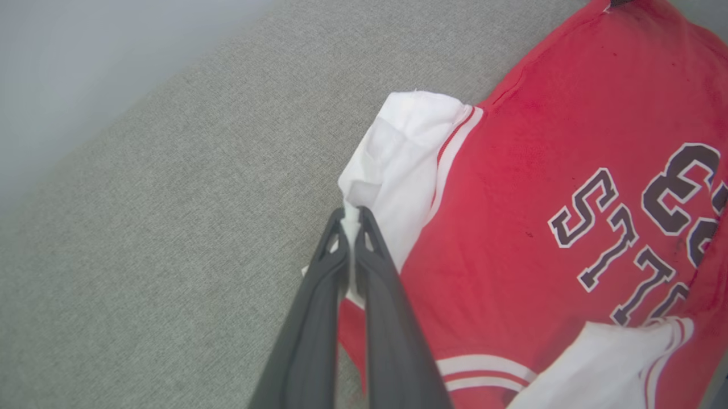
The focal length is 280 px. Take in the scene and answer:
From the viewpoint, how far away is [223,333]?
17.5 centimetres

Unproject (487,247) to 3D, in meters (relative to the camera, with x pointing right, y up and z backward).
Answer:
(0.083, -0.036, -0.186)

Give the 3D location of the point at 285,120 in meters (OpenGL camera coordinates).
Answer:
(-0.064, 0.061, -0.226)

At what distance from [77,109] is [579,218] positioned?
22.76 inches

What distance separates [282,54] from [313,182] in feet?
0.443

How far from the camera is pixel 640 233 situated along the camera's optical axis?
19.2 cm

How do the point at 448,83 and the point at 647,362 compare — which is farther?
the point at 448,83

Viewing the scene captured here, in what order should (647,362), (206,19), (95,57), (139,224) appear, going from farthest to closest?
(206,19), (95,57), (139,224), (647,362)

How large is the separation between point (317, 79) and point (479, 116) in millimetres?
136

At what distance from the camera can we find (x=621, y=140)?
211 mm

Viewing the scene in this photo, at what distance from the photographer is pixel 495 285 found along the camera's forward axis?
18.0 cm

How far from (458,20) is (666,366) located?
0.991ft

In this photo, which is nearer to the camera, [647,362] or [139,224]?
[647,362]

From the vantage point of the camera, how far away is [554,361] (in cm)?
16.6

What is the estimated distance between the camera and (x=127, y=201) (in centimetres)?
21.2

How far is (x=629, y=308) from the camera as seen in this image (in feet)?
0.595

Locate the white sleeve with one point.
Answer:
(398, 153)

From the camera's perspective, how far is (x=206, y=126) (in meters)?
0.231
